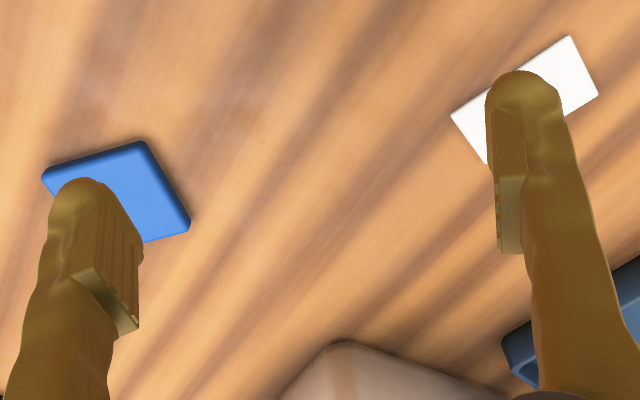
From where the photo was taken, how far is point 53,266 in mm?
110

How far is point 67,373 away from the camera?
0.279 feet

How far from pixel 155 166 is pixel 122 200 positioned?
0.023 m

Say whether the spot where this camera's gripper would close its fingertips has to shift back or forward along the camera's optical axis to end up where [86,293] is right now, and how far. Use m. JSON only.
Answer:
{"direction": "back", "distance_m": 0.031}

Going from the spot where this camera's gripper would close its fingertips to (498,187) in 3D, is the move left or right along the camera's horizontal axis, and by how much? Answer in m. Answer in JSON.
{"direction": "right", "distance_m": 0.041}

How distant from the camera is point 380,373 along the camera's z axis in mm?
292

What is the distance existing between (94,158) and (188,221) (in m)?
0.051

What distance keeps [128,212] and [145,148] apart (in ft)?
0.113

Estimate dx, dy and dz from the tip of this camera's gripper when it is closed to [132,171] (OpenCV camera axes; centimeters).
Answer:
(-7.6, -0.4, 7.6)

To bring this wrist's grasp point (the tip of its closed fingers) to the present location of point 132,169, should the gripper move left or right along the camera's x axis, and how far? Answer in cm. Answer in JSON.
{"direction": "left", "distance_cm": 7.6}

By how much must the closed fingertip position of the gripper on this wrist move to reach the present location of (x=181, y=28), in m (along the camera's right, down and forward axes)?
(-0.047, -0.057, 0.050)

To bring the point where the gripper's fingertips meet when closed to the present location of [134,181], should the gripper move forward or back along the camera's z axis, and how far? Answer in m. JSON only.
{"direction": "forward", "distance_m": 0.079}

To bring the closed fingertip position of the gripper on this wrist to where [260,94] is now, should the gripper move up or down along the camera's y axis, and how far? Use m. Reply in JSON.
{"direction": "up", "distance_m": 0.036}

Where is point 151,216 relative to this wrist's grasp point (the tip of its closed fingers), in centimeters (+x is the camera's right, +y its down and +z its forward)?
(-7.3, 1.6, 9.1)

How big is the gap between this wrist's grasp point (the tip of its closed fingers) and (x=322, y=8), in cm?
8.1

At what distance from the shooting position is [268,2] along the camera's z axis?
182mm

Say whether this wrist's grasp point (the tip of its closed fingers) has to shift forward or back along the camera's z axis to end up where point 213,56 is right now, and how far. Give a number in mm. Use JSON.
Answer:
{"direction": "forward", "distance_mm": 57}

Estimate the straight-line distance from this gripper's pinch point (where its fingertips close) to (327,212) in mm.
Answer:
108

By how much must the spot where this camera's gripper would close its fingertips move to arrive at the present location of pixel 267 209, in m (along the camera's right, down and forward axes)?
(-0.020, 0.013, 0.104)

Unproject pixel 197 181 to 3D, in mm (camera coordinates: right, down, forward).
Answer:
(-58, -9, 228)
